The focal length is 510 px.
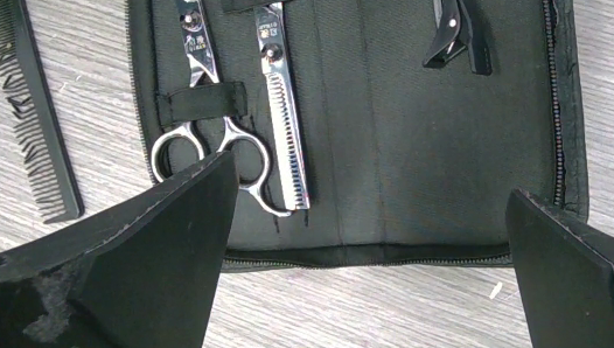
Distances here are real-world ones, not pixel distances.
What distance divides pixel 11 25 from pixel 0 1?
1.3 cm

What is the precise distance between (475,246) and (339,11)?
11.9cm

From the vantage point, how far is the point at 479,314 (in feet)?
0.743

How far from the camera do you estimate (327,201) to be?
23.2 centimetres

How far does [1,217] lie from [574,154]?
283 millimetres

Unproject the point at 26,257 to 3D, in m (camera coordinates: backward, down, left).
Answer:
(-0.090, 0.013, 0.045)

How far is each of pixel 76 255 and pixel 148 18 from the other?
0.179 m

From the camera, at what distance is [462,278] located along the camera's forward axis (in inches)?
8.92

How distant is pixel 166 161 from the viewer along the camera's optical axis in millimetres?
249

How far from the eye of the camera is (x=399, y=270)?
0.765 ft

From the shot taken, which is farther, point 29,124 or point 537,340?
point 29,124

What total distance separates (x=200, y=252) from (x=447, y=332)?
0.147 metres

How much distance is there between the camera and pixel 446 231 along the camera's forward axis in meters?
0.214

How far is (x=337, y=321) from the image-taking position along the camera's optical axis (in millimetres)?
245

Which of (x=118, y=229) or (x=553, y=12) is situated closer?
(x=118, y=229)

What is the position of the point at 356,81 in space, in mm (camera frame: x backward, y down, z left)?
(-221, -41, -22)

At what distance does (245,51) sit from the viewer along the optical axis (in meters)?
0.234

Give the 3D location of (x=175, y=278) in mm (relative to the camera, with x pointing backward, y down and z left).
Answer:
(-117, 23, 28)

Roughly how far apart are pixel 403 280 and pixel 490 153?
0.074 m

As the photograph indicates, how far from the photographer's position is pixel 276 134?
0.757 ft

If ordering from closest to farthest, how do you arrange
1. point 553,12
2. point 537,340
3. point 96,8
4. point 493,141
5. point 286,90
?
point 537,340 → point 553,12 → point 493,141 → point 286,90 → point 96,8

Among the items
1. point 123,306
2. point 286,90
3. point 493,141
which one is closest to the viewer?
point 123,306

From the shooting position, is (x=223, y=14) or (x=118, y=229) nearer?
(x=118, y=229)
